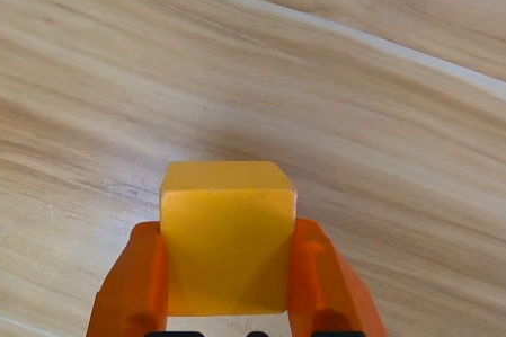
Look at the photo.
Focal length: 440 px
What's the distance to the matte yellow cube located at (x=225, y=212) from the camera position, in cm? 13.1
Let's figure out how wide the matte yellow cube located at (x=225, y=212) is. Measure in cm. 3.8
